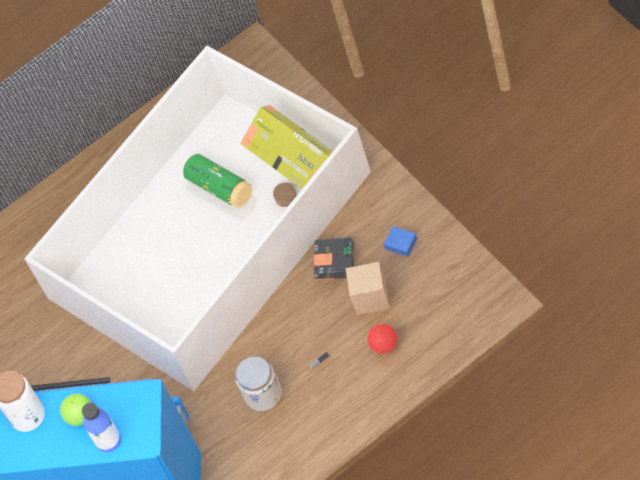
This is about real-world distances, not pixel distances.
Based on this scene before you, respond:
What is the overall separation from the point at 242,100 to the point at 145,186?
0.28 metres

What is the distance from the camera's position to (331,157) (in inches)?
184.69

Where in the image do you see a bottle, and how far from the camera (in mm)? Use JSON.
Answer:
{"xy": [100, 428], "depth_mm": 4195}

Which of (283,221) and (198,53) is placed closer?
(283,221)

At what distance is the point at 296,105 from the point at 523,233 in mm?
983

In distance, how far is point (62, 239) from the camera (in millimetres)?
4771

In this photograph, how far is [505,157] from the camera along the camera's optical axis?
5.70m

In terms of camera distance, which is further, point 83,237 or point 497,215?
point 497,215

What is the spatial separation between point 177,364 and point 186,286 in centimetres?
25.9

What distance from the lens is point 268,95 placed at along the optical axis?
15.954ft

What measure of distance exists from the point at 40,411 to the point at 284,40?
193.1 cm

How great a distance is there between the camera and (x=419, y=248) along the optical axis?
4746mm

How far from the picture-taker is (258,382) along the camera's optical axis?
4.54 metres

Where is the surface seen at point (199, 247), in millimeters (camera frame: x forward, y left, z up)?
(4841, 250, -16)

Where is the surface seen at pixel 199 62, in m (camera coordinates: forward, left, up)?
(4.879, 0.252, 0.371)

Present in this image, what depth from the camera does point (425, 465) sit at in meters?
5.33

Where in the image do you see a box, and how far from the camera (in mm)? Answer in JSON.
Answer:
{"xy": [285, 146], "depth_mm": 4728}

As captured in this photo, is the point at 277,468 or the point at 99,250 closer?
the point at 277,468

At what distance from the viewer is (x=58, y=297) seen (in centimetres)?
478.3
